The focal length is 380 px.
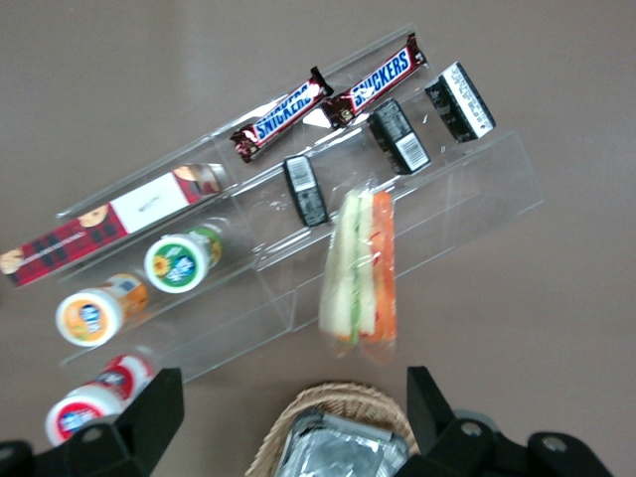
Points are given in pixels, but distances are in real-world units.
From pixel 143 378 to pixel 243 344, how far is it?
18.3 centimetres

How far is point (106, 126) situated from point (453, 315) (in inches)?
21.32

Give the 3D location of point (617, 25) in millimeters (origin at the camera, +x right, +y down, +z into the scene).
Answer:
(384, -278, 495)

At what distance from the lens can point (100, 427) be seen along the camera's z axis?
3.91 inches

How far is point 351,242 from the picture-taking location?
0.33 metres

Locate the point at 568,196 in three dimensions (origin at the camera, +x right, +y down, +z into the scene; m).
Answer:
(0.342, -0.059, 0.526)

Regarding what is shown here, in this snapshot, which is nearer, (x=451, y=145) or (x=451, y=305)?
(x=451, y=145)

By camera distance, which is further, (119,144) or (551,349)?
(551,349)

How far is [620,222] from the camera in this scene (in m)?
0.53

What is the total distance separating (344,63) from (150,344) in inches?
18.59

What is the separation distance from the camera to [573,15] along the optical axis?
49.2 cm

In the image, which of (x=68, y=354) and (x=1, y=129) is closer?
(x=1, y=129)

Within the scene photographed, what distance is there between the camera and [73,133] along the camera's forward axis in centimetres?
50.2

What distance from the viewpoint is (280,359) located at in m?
0.55

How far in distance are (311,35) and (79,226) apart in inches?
14.19

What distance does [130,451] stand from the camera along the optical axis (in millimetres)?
104

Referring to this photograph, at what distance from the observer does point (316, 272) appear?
53.4 centimetres

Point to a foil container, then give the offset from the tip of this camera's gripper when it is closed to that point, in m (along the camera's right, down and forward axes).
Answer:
[343, 446], offset (0.037, 0.219, 0.343)
